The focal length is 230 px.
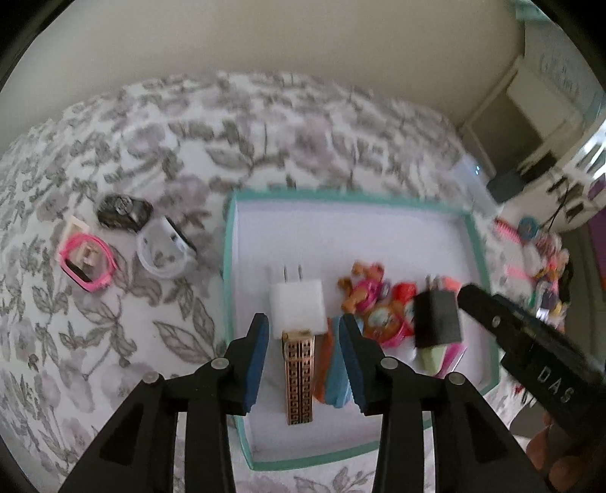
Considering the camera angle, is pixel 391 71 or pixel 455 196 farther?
pixel 391 71

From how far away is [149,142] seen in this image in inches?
8.55

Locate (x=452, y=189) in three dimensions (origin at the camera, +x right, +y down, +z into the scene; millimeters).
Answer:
(234, -110, 297)

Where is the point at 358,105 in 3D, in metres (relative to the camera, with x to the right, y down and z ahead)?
(0.095, -0.257, 0.317)

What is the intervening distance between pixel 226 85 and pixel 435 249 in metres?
0.39

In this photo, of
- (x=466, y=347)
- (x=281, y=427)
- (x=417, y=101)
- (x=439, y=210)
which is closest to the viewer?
(x=281, y=427)

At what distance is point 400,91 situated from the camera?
375 mm

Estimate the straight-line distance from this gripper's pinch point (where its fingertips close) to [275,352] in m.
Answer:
0.07

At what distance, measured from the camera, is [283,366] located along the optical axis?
0.587 feet

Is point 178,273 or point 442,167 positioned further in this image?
point 442,167

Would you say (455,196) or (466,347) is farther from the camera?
(455,196)

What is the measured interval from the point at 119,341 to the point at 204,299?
0.10 metres

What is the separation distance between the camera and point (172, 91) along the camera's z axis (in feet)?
0.87

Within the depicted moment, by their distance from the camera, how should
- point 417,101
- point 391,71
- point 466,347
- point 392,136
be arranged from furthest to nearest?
point 417,101 > point 391,71 > point 392,136 > point 466,347

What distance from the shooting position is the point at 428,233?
0.828 ft

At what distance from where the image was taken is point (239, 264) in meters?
0.20

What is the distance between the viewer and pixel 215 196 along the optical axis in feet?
0.72

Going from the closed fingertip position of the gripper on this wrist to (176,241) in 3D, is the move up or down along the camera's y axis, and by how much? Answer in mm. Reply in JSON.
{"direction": "up", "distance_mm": 50}

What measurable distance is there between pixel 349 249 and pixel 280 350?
114 mm

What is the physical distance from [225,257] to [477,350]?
30.9 cm

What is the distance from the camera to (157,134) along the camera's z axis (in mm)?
219

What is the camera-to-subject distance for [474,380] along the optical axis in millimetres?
205

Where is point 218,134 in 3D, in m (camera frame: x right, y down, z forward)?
(-0.101, -0.153, 0.239)

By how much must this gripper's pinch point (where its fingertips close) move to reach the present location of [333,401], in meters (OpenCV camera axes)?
(0.023, 0.065, 0.011)

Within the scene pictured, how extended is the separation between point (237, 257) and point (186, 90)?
311mm

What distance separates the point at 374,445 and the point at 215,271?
210 mm

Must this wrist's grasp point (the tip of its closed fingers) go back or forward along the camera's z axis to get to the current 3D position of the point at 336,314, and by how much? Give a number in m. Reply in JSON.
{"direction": "forward", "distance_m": 0.070}
